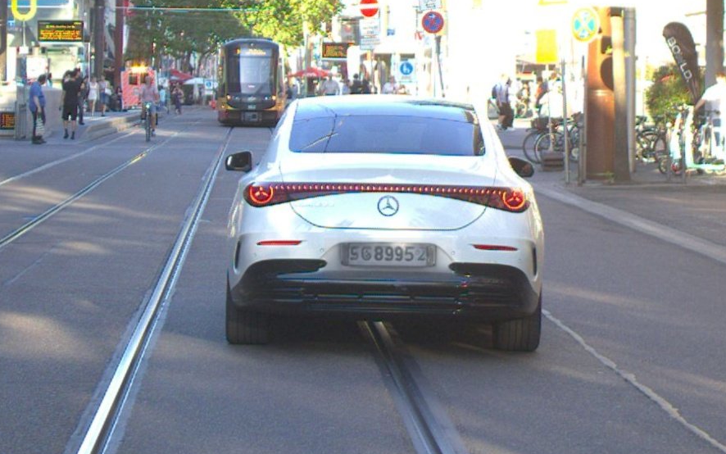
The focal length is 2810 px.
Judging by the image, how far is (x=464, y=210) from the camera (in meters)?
15.1

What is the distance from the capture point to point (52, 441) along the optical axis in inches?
471

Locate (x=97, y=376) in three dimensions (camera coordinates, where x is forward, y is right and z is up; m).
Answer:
(14.65, -1.38, -0.78)

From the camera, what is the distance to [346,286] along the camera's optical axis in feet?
49.2

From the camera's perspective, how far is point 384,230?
15.1 metres

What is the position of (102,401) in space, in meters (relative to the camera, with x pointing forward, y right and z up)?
(13.45, -1.24, -0.83)

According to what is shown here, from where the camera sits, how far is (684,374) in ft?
51.1

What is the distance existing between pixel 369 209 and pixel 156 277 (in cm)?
718

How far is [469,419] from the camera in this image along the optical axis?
42.3ft

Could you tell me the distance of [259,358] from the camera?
15.6 m

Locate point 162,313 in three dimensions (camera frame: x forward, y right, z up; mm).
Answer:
(18979, -1354, -578)

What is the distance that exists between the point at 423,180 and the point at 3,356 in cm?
255

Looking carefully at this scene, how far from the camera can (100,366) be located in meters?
15.1

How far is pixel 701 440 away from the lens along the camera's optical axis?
495 inches
